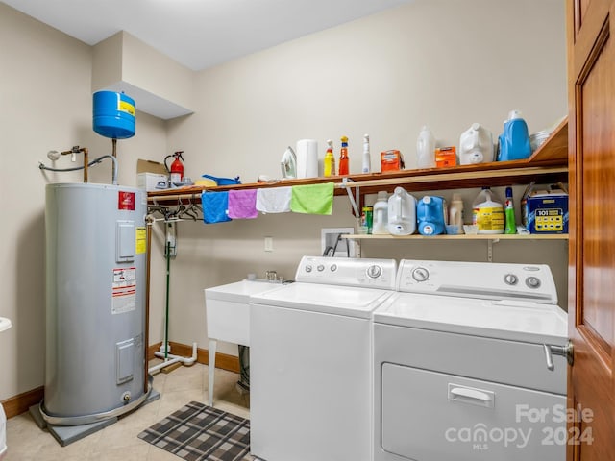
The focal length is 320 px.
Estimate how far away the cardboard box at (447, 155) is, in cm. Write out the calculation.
Edges: (434, 157), (457, 157)
True span ≈ 12.9 cm
Span in the image = 457 - 434 = 23 px
Distance = focal length · true span / span in the image = 320 · 12.9 / 23 = 179.5 cm
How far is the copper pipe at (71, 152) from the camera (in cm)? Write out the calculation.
Edges: (61, 151), (87, 182)
True span ≈ 30.3 cm
Span in the image = √((87 - 61)² + (182 - 151)²) = 40 px
Distance = focal length · true span / span in the image = 320 · 30.3 / 40 = 242.4 cm
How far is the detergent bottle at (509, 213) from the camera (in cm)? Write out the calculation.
Edges: (510, 186), (510, 234)
True span ≈ 26.3 cm
Span in the image = 234 - 186 = 48 px
Distance = focal length · true span / span in the image = 320 · 26.3 / 48 = 175.3 cm
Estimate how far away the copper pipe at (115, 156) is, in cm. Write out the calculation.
Edges: (114, 138), (114, 183)
True span ≈ 34.1 cm
Span in the image = 183 - 138 = 45 px
Distance = focal length · true span / span in the image = 320 · 34.1 / 45 = 242.5 cm
